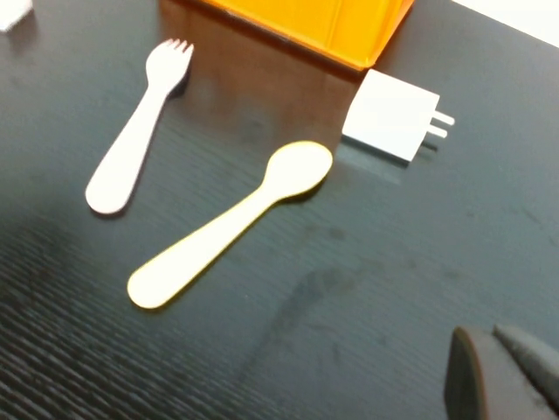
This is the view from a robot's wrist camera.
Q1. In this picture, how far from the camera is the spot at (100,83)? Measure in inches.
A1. 14.4 in.

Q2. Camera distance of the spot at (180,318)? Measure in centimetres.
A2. 27.8 cm.

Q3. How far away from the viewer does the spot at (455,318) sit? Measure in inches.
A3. 11.8 in.

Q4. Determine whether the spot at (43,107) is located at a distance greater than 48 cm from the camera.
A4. Nope.

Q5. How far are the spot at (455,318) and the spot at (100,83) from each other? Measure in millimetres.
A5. 275 mm.

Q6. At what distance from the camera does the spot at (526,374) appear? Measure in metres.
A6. 0.094 m.

